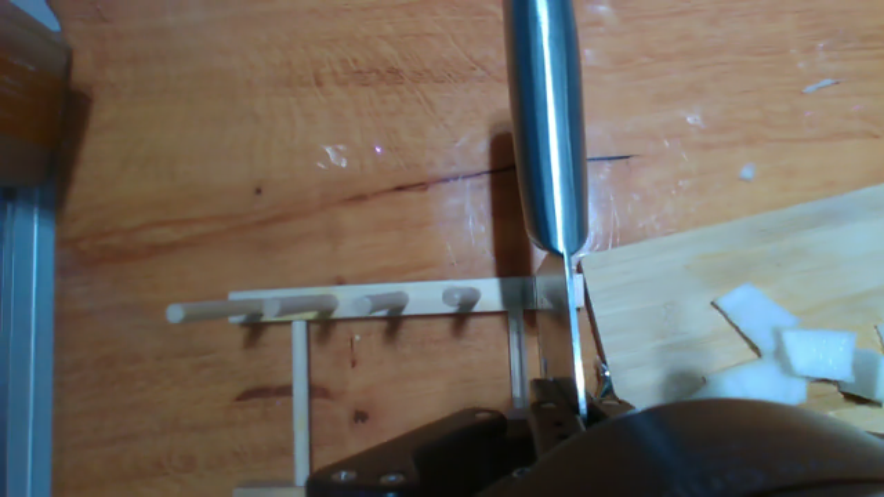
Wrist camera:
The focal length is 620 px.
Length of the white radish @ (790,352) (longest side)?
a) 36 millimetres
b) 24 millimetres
a)
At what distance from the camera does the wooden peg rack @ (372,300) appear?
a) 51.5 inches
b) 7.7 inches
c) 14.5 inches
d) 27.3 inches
c)
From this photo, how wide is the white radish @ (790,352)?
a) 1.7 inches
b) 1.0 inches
b)
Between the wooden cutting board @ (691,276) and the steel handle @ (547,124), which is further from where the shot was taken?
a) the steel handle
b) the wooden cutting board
b)
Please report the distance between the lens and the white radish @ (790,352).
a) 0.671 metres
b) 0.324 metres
b)
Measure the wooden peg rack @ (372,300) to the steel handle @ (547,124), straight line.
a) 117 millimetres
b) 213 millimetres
b)
